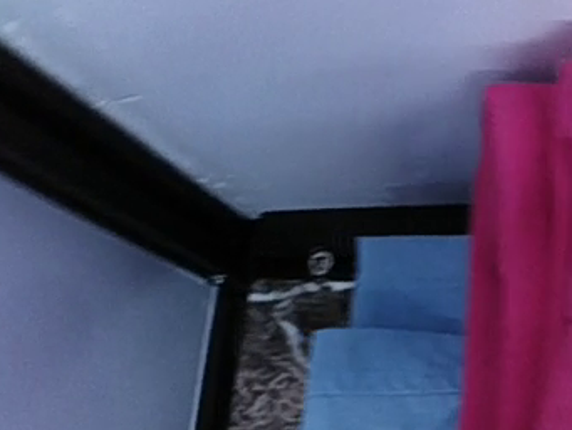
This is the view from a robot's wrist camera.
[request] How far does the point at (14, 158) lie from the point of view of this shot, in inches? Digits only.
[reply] 7.4
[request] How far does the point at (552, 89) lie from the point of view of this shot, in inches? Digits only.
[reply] 4.8
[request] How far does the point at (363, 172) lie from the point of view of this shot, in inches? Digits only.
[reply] 8.7
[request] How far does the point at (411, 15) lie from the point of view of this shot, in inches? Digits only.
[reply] 5.3
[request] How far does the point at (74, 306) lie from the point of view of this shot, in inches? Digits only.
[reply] 8.9
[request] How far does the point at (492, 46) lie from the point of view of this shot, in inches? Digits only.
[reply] 5.4
